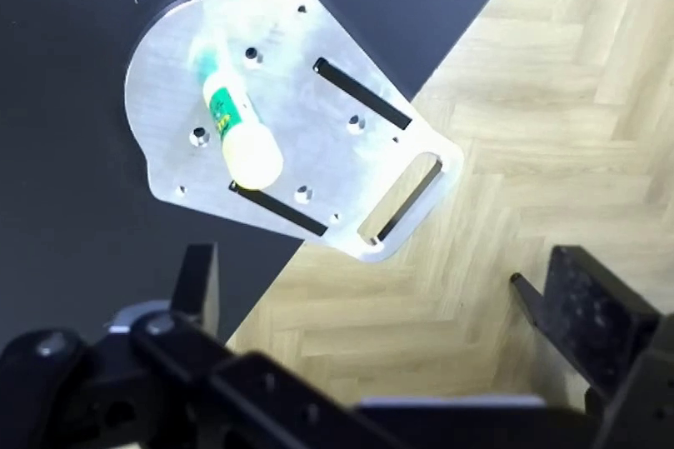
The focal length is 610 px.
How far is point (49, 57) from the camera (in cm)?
42.0
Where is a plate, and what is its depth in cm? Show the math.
Pixel: (306, 124)
Edges: (196, 210), (364, 52)
Span in pixels = sqrt((364 - 196)^2 + (210 - 52)^2) = 231 px
Actual span: about 17.7 cm
Depth = focal length * actual span / span in pixels = 610 * 17.7 / 231 = 46.7 cm
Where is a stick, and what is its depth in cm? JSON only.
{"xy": [237, 128], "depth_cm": 36.1}
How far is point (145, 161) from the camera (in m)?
0.472
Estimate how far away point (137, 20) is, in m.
0.422
